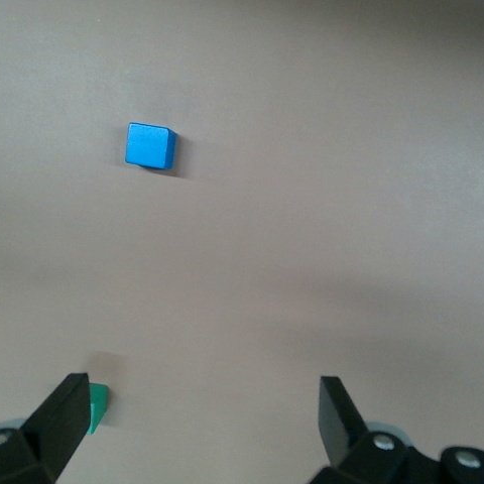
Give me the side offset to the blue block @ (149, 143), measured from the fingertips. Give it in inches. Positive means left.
3.5
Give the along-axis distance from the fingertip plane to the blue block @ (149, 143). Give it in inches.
13.0
